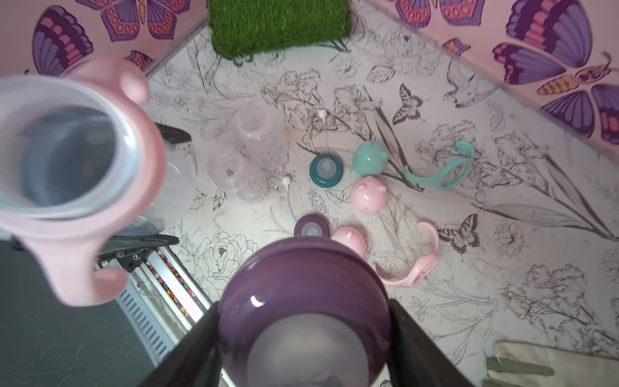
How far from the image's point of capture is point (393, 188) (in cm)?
44.0

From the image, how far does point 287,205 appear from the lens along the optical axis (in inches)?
17.74

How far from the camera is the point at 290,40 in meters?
0.51

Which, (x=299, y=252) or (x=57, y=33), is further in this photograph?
(x=57, y=33)

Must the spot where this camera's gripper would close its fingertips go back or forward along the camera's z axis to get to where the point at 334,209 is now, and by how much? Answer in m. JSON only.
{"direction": "forward", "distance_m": 0.345}

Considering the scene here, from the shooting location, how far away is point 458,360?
1.204 ft

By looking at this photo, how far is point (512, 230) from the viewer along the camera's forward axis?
405 mm

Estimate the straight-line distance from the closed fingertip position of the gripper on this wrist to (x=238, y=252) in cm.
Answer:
37.3

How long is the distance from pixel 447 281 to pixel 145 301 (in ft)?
1.89

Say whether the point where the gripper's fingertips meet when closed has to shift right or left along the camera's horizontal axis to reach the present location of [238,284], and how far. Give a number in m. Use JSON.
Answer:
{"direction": "left", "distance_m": 0.024}

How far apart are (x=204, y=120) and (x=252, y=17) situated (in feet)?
0.83

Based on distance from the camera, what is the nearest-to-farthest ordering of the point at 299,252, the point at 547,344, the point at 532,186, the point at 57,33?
the point at 299,252 < the point at 547,344 < the point at 532,186 < the point at 57,33

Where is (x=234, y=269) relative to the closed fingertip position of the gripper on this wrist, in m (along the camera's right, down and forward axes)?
(-0.137, 0.095, 0.335)

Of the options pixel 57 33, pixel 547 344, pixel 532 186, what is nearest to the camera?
pixel 547 344

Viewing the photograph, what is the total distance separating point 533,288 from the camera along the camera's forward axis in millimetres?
382

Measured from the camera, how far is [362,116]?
0.48 m

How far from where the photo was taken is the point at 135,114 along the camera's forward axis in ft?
0.34

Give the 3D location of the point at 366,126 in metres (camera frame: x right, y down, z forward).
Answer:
(0.136, -0.129, 0.474)

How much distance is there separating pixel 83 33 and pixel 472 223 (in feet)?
2.94

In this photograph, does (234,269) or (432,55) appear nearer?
(234,269)

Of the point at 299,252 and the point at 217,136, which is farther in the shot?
the point at 217,136

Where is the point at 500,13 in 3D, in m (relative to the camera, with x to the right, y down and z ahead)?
(0.375, -0.312, 0.413)

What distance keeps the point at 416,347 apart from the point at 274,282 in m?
0.05

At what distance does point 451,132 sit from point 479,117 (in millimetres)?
68

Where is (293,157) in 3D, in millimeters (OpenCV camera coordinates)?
(-22, -66, 472)

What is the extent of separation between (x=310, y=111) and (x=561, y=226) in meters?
0.52

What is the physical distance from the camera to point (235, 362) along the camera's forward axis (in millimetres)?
76
